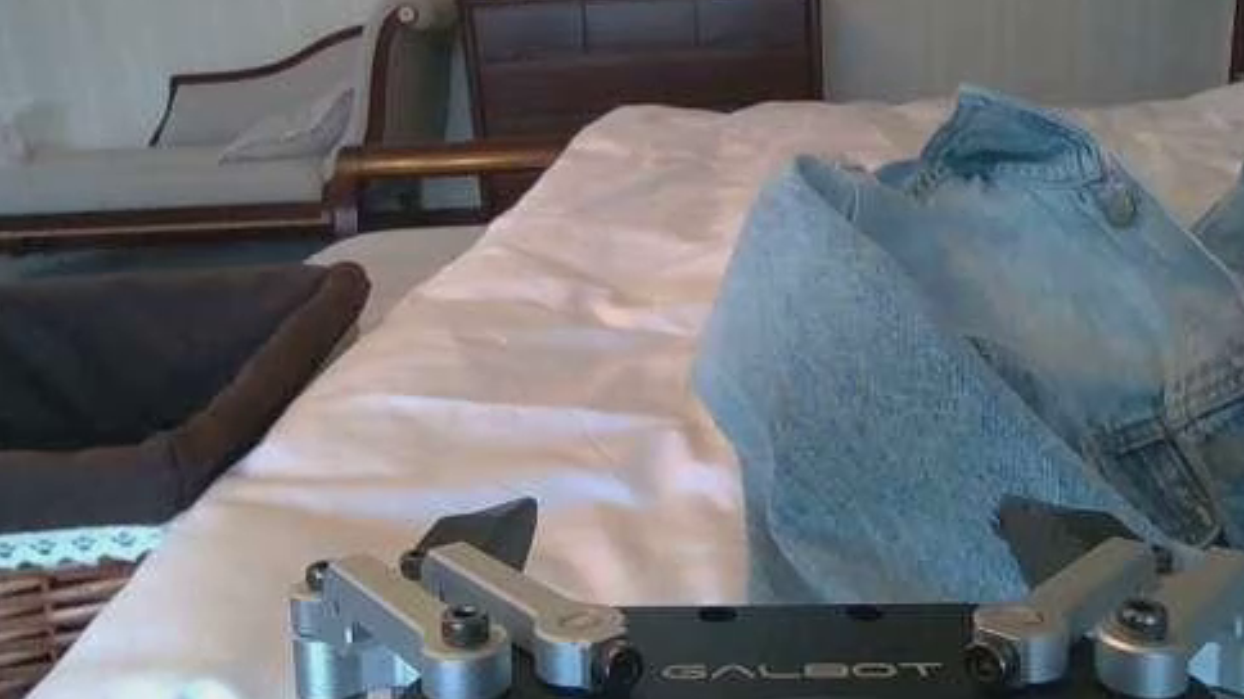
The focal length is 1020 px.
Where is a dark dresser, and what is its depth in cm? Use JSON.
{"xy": [561, 52], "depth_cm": 322.9}
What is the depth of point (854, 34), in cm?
368.7
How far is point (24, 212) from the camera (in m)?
3.096
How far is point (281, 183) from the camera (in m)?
3.062
